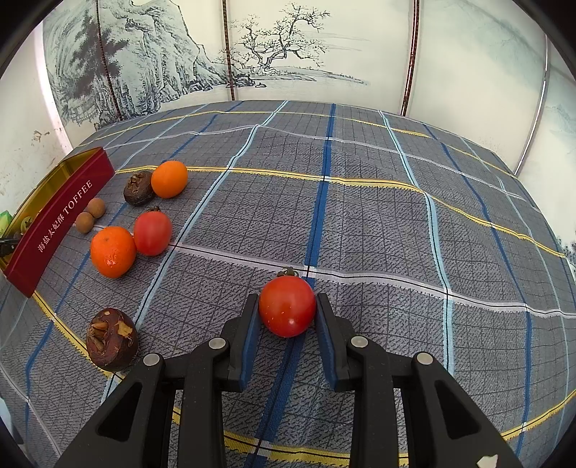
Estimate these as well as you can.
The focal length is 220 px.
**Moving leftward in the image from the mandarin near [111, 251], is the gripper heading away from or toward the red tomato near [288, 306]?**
away from

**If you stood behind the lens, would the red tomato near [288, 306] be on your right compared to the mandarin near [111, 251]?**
yes

